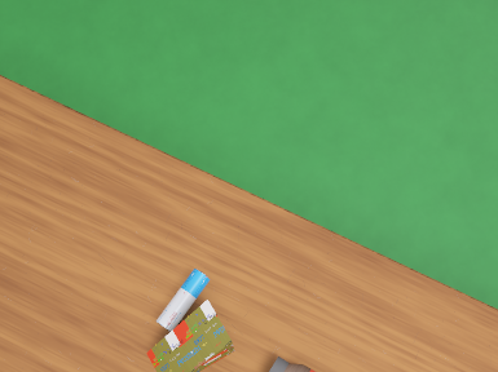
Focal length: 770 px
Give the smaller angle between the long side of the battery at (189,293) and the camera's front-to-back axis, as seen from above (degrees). 36
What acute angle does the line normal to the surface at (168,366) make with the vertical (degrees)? 53
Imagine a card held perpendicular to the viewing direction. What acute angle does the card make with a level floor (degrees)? 17
